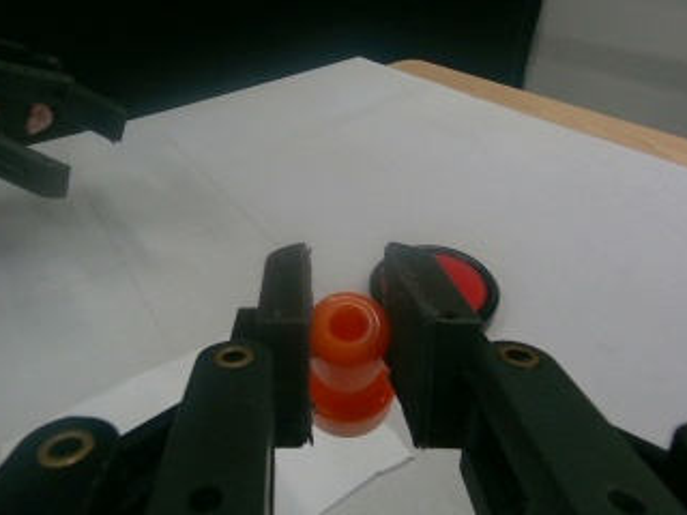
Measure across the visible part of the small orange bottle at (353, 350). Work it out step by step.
True span ~ 3.0 cm
Edge pixels: (353, 292), (353, 434)
Span in the image = 434 - 292 = 142 px
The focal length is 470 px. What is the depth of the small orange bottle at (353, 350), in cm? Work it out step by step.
Depth = focal length * true span / span in the image = 470 * 3.0 / 142 = 9.9 cm
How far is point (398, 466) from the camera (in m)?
0.192
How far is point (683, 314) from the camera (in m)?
0.244
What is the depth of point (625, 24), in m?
1.345
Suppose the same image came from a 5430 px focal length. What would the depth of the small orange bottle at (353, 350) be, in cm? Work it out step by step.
Depth = focal length * true span / span in the image = 5430 * 3.0 / 142 = 114.7 cm
